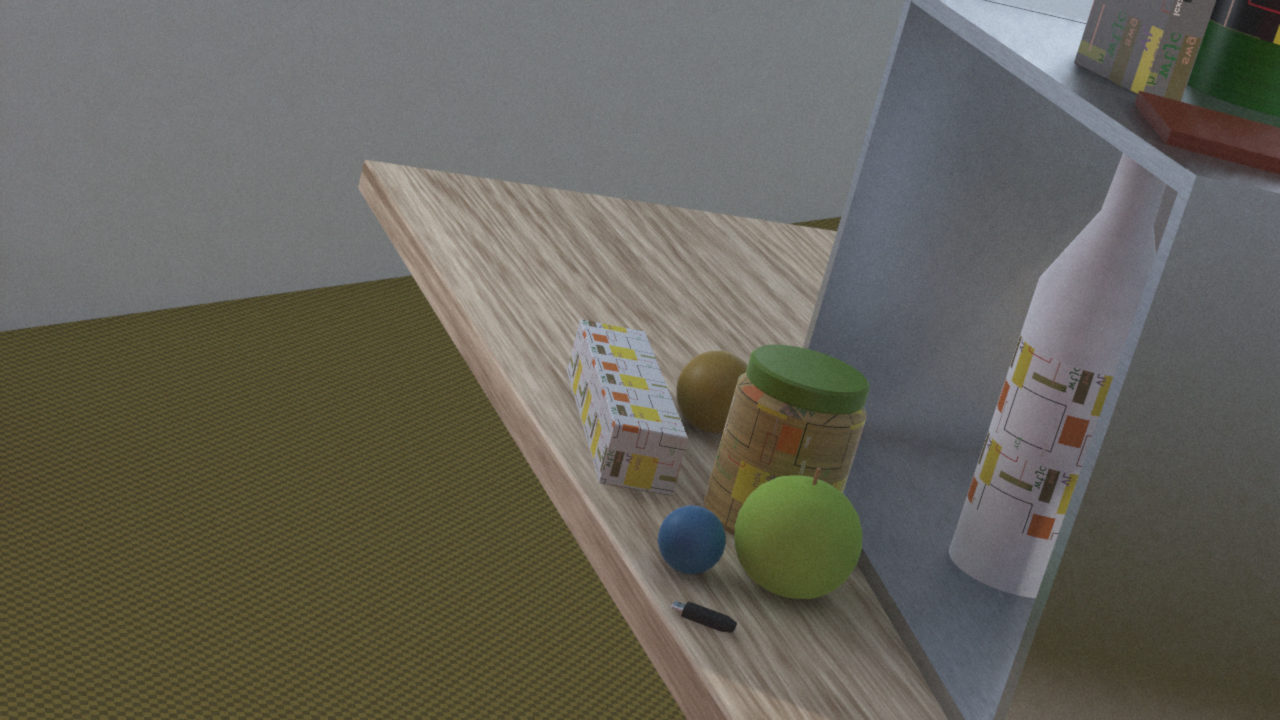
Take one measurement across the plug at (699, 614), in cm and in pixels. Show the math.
True span ≈ 3.7 cm
Endpoints: (672, 604), (735, 627)
Span in the image = √((735 − 672)² + (627 − 604)²) = 67 px
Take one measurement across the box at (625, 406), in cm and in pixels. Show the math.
True span ≈ 6.4 cm
Endpoints: (581, 420), (670, 394)
Span in the image = √((670 − 581)² + (420 − 394)²) = 93 px
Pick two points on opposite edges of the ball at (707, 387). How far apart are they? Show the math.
True span ≈ 5.3 cm
Endpoints: (693, 424), (721, 351)
Span in the image = √((721 − 693)² + (424 − 351)²) = 78 px
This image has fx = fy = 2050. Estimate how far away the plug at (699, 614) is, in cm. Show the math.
Distance = focal length × true span ÷ span in the image = 2050 × 3.7 ÷ 67 = 113.2 cm
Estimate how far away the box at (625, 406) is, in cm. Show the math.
Distance = focal length × true span ÷ span in the image = 2050 × 6.4 ÷ 93 = 141.1 cm
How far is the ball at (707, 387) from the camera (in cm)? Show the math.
Distance = focal length × true span ÷ span in the image = 2050 × 5.3 ÷ 78 = 139.3 cm
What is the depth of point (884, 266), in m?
1.419
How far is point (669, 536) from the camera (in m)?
1.182
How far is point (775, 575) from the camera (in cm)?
117.4
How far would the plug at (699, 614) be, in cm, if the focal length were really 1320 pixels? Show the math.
Distance = focal length × true span ÷ span in the image = 1320 × 3.7 ÷ 67 = 72.9 cm
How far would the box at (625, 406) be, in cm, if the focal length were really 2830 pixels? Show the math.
Distance = focal length × true span ÷ span in the image = 2830 × 6.4 ÷ 93 = 194.8 cm
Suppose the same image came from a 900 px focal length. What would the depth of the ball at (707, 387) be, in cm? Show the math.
Distance = focal length × true span ÷ span in the image = 900 × 5.3 ÷ 78 = 61.2 cm
